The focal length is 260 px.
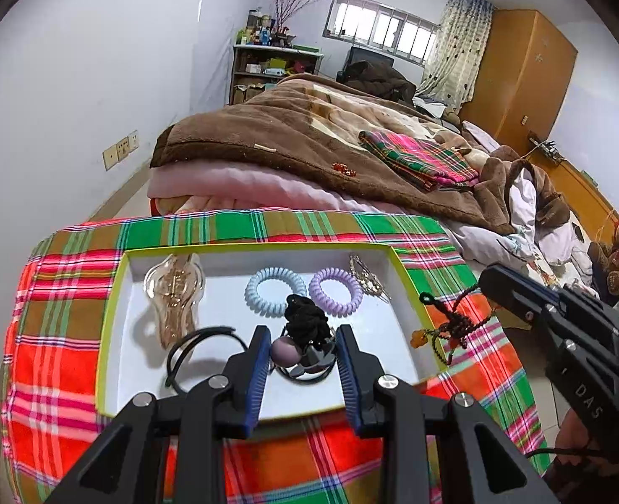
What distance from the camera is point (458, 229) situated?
1.692 ft

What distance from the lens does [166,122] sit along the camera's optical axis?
1.158 meters

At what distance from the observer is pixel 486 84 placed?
155.3cm

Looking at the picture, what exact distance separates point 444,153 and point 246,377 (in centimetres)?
99.7

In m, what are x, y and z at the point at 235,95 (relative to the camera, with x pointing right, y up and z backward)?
(-0.627, 1.371, -1.893)

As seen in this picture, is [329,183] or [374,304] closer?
[374,304]

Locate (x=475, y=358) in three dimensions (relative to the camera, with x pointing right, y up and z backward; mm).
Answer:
(189, -117, -230)

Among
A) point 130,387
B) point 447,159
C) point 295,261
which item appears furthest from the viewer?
point 447,159

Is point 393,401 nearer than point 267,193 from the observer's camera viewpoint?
Yes

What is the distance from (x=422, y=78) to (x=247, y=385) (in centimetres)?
278.6

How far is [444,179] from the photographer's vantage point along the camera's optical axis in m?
0.604

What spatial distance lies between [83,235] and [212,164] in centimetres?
24.5

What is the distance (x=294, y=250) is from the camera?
0.254 metres

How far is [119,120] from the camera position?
0.783m

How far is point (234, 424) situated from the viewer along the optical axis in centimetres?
6.2

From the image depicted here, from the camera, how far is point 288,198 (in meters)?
0.437

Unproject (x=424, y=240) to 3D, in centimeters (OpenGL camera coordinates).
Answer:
(17.1, 1.9, -36.0)

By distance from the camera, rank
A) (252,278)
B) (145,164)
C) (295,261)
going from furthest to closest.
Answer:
(145,164) > (295,261) > (252,278)

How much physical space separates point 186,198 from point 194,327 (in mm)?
331

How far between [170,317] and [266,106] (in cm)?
58.2

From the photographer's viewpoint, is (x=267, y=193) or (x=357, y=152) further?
(x=357, y=152)

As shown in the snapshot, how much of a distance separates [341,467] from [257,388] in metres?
0.134

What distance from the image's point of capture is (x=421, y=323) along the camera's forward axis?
0.742 ft
